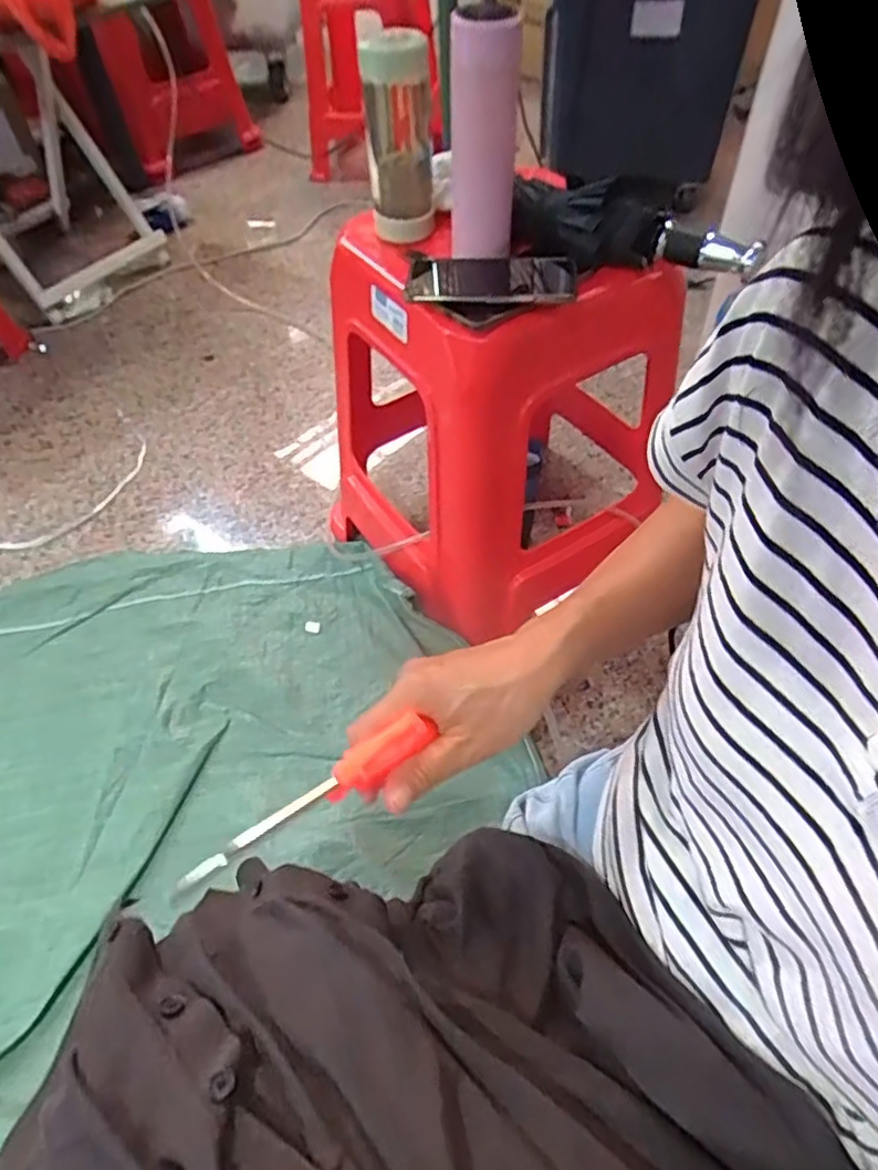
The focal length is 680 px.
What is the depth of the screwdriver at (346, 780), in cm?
34.1
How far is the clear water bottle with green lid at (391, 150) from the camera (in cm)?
65.8
